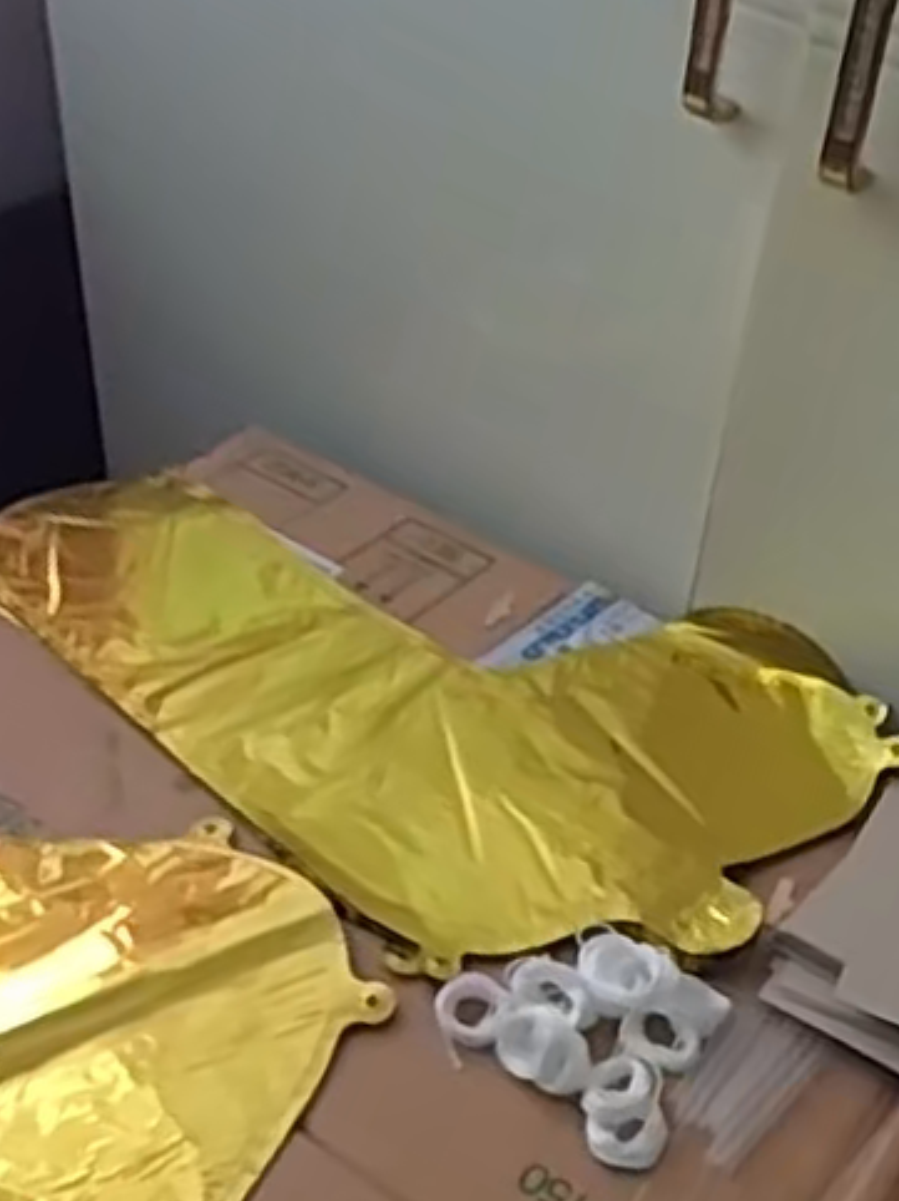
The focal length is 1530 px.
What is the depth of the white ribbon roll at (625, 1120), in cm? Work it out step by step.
Opposite edges: (624, 1053), (624, 1173)
True size ≈ 4.1 cm
Size in the image = 1173 - 1053 = 120 px
Distance = focal length × true size / size in the image = 1530 × 4.1 / 120 = 52.3 cm
